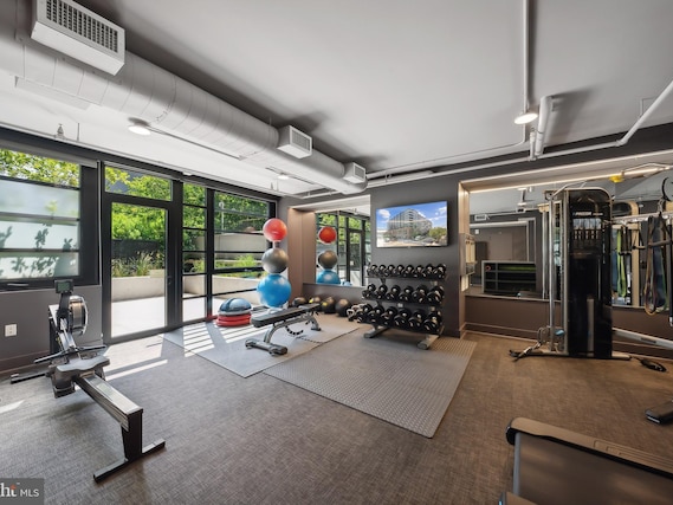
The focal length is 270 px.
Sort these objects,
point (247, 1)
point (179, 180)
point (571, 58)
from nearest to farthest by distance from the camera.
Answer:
point (247, 1) < point (571, 58) < point (179, 180)

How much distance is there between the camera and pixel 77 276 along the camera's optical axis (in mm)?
3969

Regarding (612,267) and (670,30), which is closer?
(670,30)

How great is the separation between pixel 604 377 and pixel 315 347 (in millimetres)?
3528

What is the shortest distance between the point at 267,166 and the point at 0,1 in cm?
235

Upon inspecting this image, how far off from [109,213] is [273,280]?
2.74 m

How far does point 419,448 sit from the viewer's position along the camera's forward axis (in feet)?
6.42

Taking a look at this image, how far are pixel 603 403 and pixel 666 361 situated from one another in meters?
1.95

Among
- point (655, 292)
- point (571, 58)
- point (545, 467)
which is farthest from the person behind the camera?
point (655, 292)

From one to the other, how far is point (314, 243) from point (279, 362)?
4.07 metres

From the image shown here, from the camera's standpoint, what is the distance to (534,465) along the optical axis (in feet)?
4.85

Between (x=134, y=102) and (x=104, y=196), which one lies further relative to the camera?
(x=104, y=196)

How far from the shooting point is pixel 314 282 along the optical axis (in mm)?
6970

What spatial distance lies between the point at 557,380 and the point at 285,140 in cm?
410

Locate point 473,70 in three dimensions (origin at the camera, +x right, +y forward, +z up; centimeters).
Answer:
(120, 232, 159)

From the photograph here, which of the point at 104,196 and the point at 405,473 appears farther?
the point at 104,196

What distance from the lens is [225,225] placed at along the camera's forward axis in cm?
595

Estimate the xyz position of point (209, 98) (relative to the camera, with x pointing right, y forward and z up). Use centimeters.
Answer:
(-117, 251, 142)

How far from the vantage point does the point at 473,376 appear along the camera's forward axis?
10.2ft

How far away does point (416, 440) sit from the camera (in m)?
2.04

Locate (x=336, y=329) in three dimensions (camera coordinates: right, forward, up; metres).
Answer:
(0.00, 5.04, -1.44)

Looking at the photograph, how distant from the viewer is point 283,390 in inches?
110

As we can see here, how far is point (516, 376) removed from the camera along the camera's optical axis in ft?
10.0
